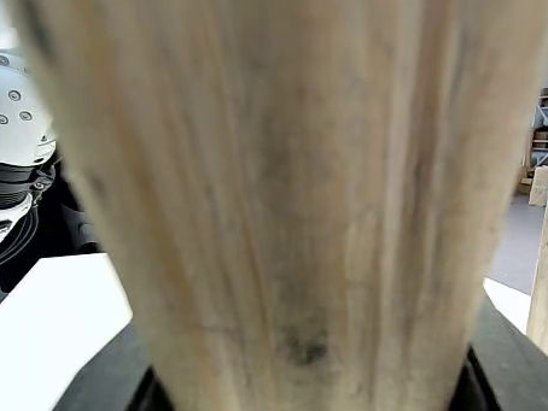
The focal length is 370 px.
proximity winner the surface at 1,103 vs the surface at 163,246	surface at 163,246
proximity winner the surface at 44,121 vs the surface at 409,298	surface at 409,298
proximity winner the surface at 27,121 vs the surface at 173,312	surface at 173,312
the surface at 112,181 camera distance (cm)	6
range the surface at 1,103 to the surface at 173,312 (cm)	24
